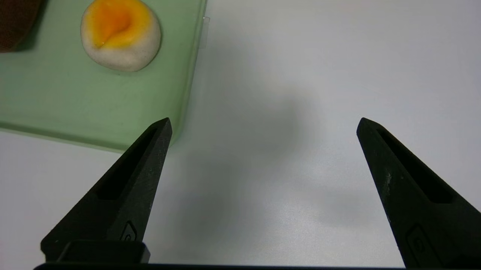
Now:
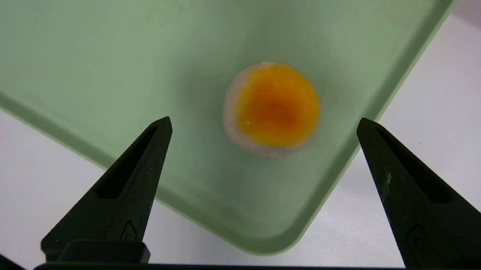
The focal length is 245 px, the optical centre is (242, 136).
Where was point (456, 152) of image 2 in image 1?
[278, 20]
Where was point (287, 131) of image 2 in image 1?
[127, 33]
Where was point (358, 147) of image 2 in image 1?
[205, 42]
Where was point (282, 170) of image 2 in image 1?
[155, 83]
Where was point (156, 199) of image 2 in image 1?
[61, 144]
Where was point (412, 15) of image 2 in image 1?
out of view
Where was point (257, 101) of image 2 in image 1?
[99, 21]
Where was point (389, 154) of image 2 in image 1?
on the gripper
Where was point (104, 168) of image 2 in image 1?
[10, 133]
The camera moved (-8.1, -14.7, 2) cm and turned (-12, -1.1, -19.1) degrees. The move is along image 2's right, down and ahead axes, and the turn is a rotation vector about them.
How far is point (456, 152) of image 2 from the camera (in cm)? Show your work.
Same point in image 1: (278, 20)
Lens distortion: small
Corrected for the turn = (278, 20) rotated by (12, 1.1, 19.1) degrees = (338, -28)
Parallax in y = -28 - 152 = -180 px
Pixels from centre = -28 - 136 = -164 px
Depth = (focal length · move down - pixels from centre · move ahead) / parallax = (245 · (-14.7) - (-164) · 2) / (-180) = (-3601.5 - (-328)) / (-180) = -3273.5 / (-180) = 18.2 cm
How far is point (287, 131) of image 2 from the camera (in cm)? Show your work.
Same point in image 1: (127, 33)
Lens distortion: small
Corrected for the turn = (127, 33) rotated by (12, 1.1, 19.1) degrees = (171, -70)
Parallax in y = -70 - 131 = -201 px
Pixels from centre = -70 - 136 = -206 px
Depth = (focal length · move down - pixels from centre · move ahead) / parallax = (245 · (-14.7) - (-206) · 2) / (-201) = (-3601.5 - (-412)) / (-201) = -3189.5 / (-201) = 15.9 cm
